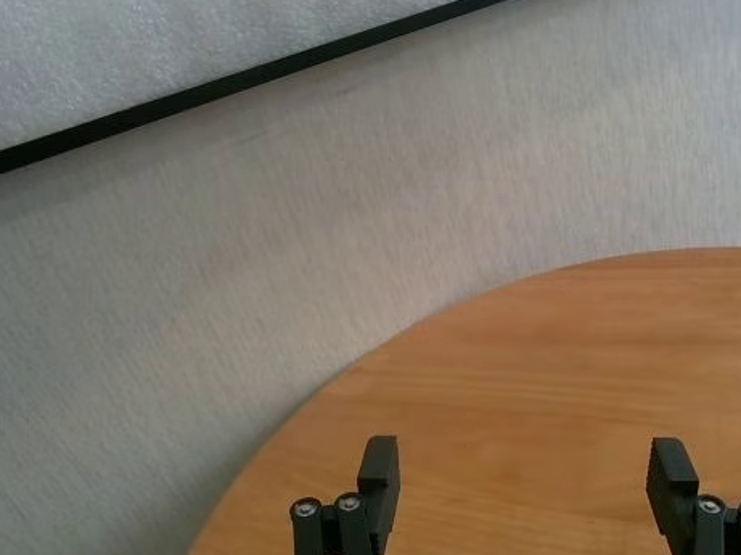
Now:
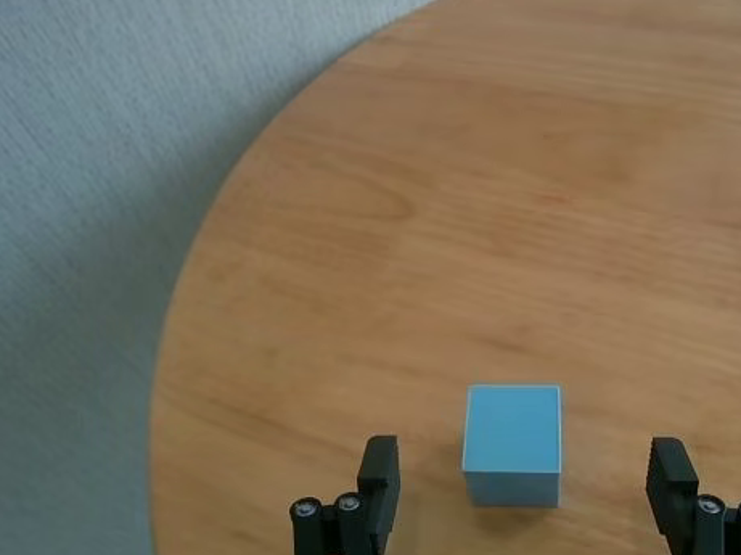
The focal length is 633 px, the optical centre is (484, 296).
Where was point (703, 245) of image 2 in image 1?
[567, 533]
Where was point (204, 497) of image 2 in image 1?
out of view
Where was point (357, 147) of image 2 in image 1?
[321, 465]
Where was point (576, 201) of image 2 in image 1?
[475, 501]
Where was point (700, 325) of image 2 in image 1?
out of view
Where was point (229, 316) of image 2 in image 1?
out of view
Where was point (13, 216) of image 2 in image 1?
[63, 541]
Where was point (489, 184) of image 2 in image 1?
[412, 490]
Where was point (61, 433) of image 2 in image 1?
out of view
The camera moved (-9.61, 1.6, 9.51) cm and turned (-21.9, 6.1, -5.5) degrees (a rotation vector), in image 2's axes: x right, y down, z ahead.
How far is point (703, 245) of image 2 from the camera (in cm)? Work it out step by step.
Match in image 1: (567, 533)
Lens distortion: small
Without the rotation = (567, 533) rotated by (21.9, -6.1, 5.5) degrees = (485, 283)
Parallax in x = 485 - 703 = -218 px
Pixels from centre = 485 - 484 = 1 px
Depth = (focal length * move right - pixels from centre * move ahead) / parallax = (633 * (-9.61) - 1 * 9.51) / (-218) = (-6083.13 - 9.51) / (-218) = -6092.64 / (-218) = 27.9 cm
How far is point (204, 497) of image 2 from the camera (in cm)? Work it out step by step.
Match in image 1: out of view, so can't triangulate
Depth by eye: about 22.6 cm
